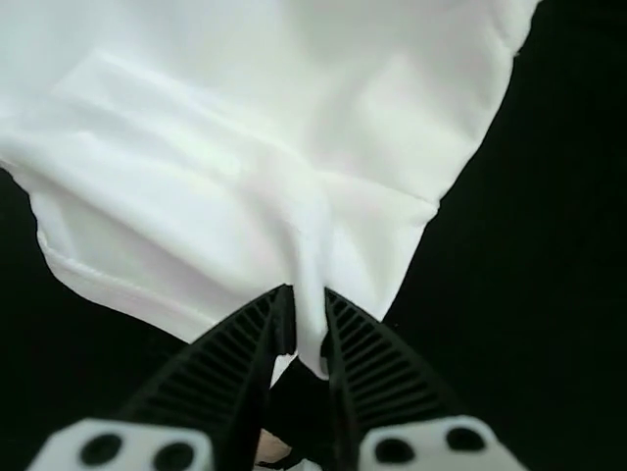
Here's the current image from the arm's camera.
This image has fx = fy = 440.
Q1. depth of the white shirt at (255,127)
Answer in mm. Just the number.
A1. 160

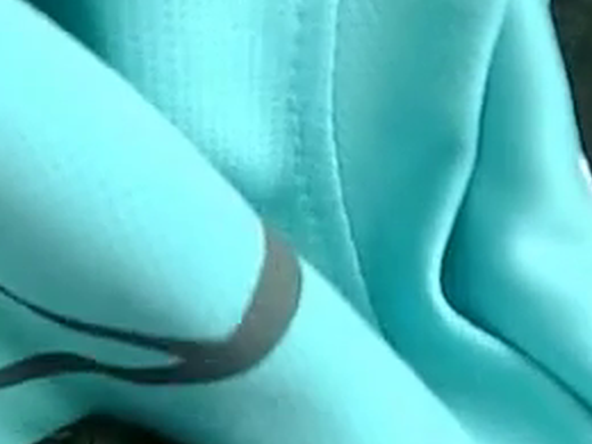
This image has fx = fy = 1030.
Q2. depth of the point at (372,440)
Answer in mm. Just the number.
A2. 116

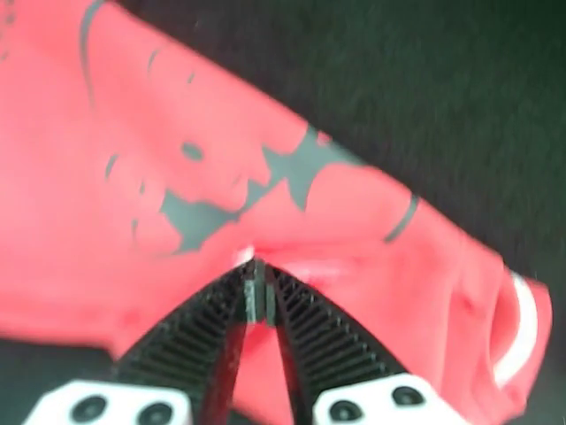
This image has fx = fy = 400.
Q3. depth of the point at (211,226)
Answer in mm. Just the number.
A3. 166

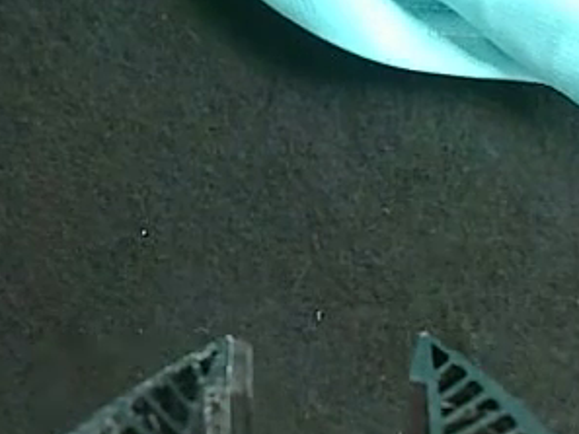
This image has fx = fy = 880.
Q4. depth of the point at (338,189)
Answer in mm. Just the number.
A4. 220

